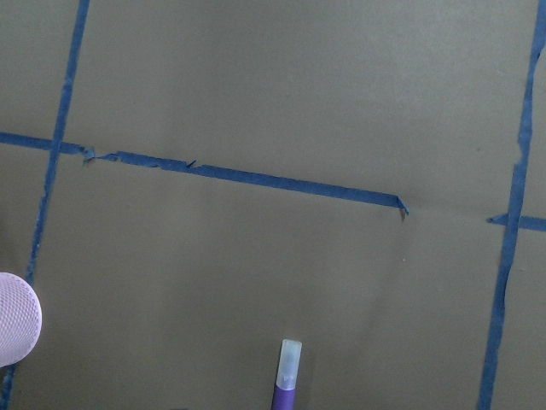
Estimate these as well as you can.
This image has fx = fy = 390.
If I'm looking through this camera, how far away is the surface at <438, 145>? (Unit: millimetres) 322 mm.
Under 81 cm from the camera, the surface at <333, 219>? Yes.
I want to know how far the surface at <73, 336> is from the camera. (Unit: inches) 13.7 in.
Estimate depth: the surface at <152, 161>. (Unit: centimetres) 34.9 cm.
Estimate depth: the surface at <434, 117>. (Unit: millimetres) 323 mm.
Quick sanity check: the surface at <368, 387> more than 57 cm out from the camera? No.
